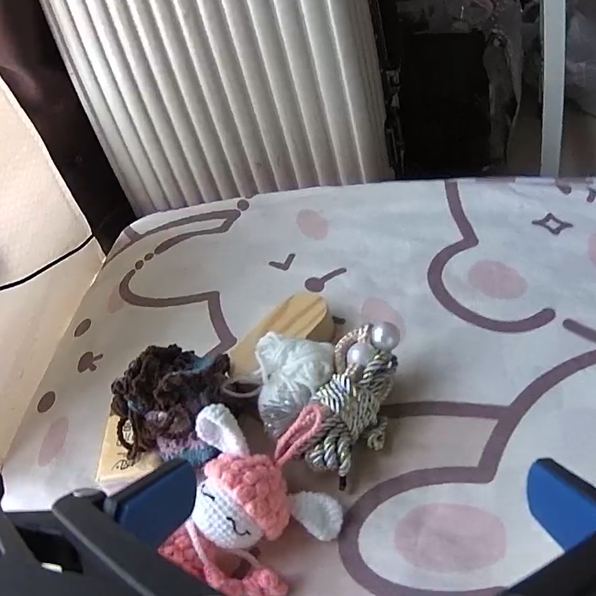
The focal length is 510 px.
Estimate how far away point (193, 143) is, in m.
0.535
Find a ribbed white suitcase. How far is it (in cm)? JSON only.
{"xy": [218, 60], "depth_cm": 45.2}
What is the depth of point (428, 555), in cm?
26.8
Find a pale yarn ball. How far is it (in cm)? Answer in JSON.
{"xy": [287, 373], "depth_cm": 31.1}
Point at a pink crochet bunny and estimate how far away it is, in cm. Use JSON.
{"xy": [246, 496], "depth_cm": 25.6}
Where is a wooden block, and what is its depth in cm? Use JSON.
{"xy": [297, 321], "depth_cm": 37.3}
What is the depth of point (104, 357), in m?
0.424
